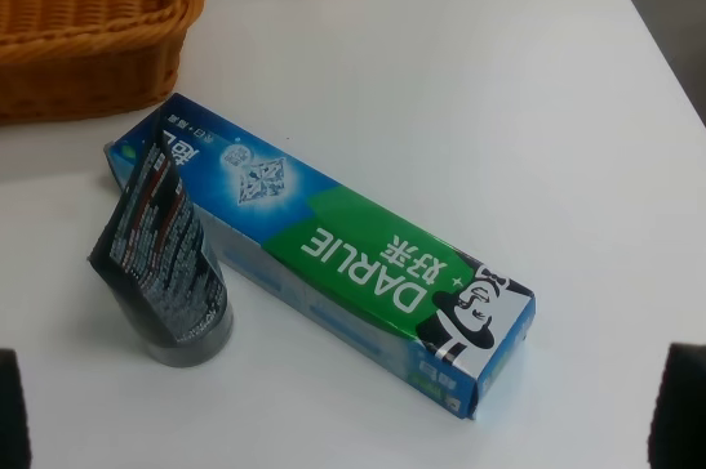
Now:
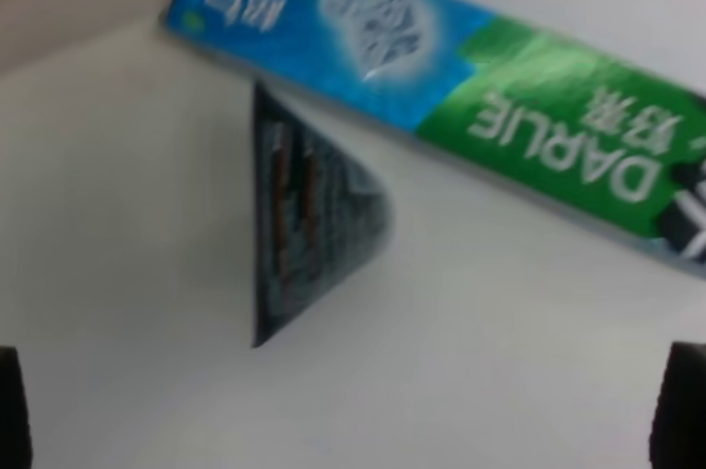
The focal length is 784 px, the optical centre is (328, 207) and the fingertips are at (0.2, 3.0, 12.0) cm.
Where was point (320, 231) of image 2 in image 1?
[168, 250]
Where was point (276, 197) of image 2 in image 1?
[144, 197]
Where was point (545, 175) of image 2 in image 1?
[348, 285]
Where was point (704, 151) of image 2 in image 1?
[459, 287]
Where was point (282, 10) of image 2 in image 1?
[194, 156]
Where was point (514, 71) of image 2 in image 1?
[340, 218]
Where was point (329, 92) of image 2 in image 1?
[210, 207]
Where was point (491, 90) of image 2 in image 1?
[321, 226]
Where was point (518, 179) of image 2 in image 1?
[329, 287]
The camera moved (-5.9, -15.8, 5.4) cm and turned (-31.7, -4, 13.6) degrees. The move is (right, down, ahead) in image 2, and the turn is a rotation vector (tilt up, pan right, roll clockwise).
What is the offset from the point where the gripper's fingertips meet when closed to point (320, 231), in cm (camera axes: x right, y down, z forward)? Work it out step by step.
In image 1: (168, 250)
Lens distortion: small
Corrected for the turn = (168, 250) rotated by (31.7, 4, -13.6) degrees = (169, -176)
Parallax in y = -176 - 231 = -407 px
Pixels from centre = -176 - 207 = -383 px
Depth = (focal length × move down - pixels from centre × move ahead) / parallax = (784 × (-15.8) - (-383) × 5.4) / (-407) = (-12387.2 - (-2068.2)) / (-407) = -10319 / (-407) = 25.4 cm
Right of the camera = (x - centre x) × depth / focal length = (320 - 328) × 25.4 / 784 = -0.3 cm
Down from the camera = (y - centre y) × depth / focal length = (231 - 207) × 25.4 / 784 = 0.8 cm
Offset = (right, down, depth) - fingertips = (-0.3, 0.8, 25.4) - (0.2, 3.0, 12.0) = (-0.5, -2.2, 13.4) cm
Between the fingers? no
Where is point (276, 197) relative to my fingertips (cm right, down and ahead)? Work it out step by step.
In image 1: (144, 197)
Lens distortion: small
Corrected for the turn = (144, 197) rotated by (31.7, 4, -13.6) degrees = (122, -234)
Parallax in y = -234 - 197 = -431 px
Pixels from centre = -234 - 207 = -441 px
Depth = (focal length × move down - pixels from centre × move ahead) / parallax = (784 × (-15.8) - (-441) × 5.4) / (-431) = (-12387.2 - (-2381.4)) / (-431) = -10005.8 / (-431) = 23.2 cm
Right of the camera = (x - centre x) × depth / focal length = (276 - 328) × 23.2 / 784 = -1.5 cm
Down from the camera = (y - centre y) × depth / focal length = (197 - 207) × 23.2 / 784 = -0.3 cm
Offset = (right, down, depth) - fingertips = (-1.5, -0.3, 23.2) - (0.2, 3.0, 12.0) = (-1.7, -3.3, 11.2) cm
Between the fingers? no
